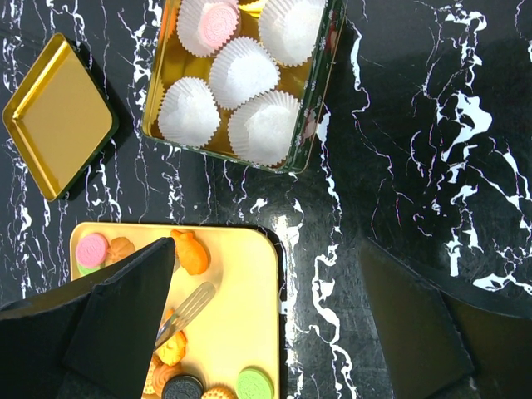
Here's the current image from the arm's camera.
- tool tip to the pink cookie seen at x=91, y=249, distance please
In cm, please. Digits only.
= 36.4
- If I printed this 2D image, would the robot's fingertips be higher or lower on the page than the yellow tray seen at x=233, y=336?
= higher
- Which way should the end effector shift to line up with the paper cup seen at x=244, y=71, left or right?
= left
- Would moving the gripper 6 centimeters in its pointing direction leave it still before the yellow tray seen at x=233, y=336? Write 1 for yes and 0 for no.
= 0
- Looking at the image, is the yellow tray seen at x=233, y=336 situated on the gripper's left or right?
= left
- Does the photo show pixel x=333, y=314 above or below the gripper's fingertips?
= below
